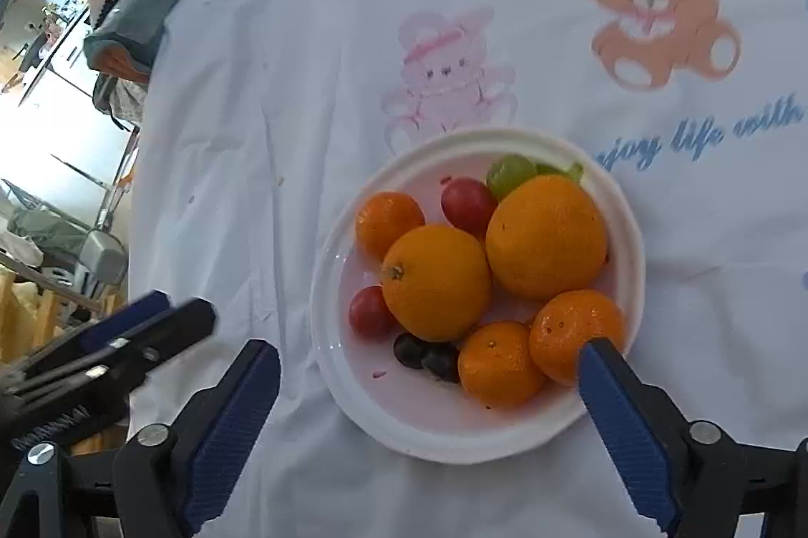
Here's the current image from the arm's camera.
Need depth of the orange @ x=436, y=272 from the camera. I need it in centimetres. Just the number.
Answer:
21.5
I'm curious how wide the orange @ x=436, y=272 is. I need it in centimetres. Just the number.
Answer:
5.6
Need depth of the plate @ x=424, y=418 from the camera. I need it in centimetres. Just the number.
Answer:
22.6
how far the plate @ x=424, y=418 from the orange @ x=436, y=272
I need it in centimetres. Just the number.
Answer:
8.3
